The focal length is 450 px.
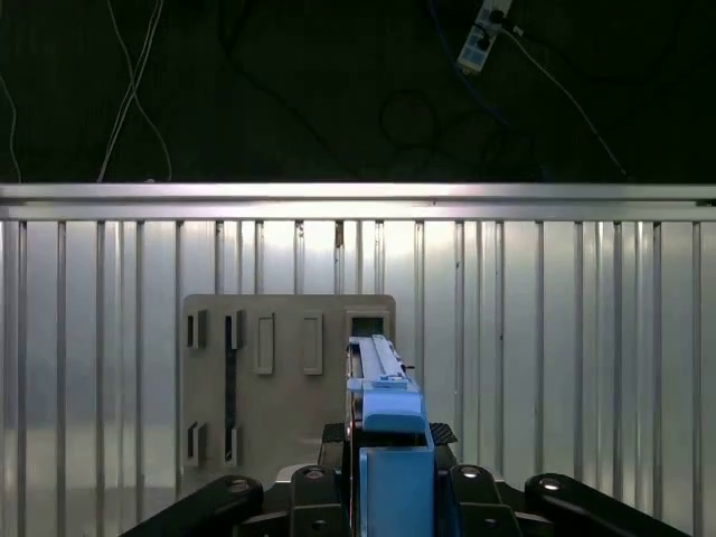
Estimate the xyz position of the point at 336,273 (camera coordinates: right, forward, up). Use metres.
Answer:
(-0.019, 0.440, 0.000)

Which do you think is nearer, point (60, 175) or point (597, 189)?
point (597, 189)

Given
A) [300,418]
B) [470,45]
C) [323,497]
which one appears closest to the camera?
[323,497]

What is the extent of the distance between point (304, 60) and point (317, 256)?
3.326ft

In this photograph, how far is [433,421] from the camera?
1.421 feet

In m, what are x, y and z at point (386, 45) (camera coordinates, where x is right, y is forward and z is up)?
(0.089, 1.255, 0.649)

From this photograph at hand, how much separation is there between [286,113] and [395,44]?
1.202 ft

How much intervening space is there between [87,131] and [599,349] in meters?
1.385

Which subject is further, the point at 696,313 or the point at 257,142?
the point at 257,142

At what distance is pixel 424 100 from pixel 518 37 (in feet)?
1.066

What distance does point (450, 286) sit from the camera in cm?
43.7

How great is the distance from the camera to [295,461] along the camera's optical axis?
42.6 centimetres

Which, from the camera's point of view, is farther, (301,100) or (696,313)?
(301,100)

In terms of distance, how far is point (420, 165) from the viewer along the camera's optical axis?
4.125 ft

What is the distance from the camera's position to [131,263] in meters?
0.437

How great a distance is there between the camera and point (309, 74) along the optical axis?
1256mm

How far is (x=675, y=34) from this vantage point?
4.147 ft

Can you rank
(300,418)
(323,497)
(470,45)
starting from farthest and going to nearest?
(470,45) > (300,418) > (323,497)

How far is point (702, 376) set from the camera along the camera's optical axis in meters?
0.433

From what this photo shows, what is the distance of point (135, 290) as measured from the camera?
0.437 meters

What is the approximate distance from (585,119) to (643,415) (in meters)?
1.076

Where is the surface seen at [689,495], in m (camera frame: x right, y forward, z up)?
(0.328, 0.431, -0.217)

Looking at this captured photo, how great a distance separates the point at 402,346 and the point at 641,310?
24.0cm
